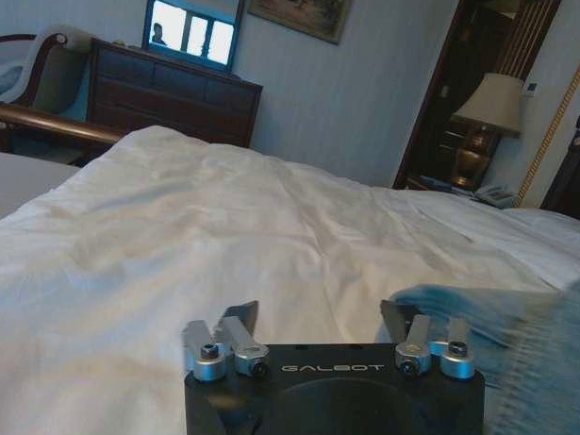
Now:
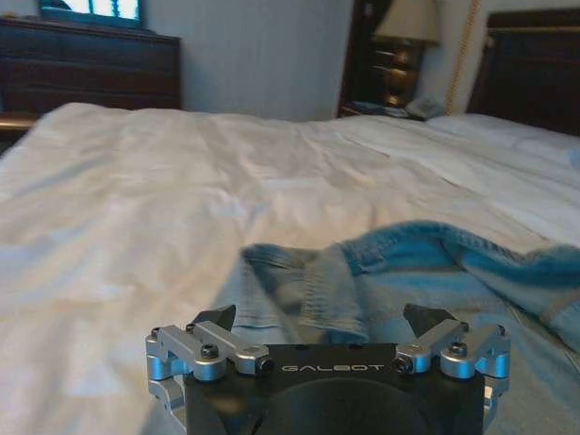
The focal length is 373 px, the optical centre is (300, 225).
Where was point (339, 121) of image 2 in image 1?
[412, 192]
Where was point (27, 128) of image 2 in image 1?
[111, 142]
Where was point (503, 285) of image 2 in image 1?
out of view
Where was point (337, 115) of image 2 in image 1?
[397, 185]
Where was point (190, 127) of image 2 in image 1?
[268, 171]
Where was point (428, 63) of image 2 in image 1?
[503, 152]
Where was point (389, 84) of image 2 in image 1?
[460, 165]
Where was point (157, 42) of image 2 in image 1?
[239, 87]
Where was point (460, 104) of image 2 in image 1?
[535, 198]
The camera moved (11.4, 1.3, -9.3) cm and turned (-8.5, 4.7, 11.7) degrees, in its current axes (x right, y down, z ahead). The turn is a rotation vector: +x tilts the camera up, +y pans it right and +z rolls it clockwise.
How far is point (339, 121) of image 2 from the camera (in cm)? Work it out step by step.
In image 1: (412, 192)
Lens distortion: small
Without the rotation = (412, 192) rotated by (8.5, -4.7, -11.7) degrees = (368, 117)
Shift in x = 368 - 339 = 29 px
Pixels from centre = 368 - 300 = 68 px
Depth = (focal length * move right - pixels from centre * move ahead) / shift = (373 * 11.4 - 68 * (-9.3)) / 29 = (4252.2 - (-632.4)) / 29 = 4884.6 / 29 = 168.4 cm
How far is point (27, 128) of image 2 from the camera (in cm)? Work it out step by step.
In image 1: (111, 142)
Lens distortion: small
Without the rotation = (111, 142) rotated by (8.5, -4.7, -11.7) degrees = (42, 124)
Shift in x = 42 - 27 = 15 px
Pixels from centre = 42 - 300 = -258 px
Depth = (focal length * move right - pixels from centre * move ahead) / shift = (373 * 11.4 - (-258) * (-9.3)) / 15 = (4252.2 - 2399.4) / 15 = 1852.8 / 15 = 123.5 cm
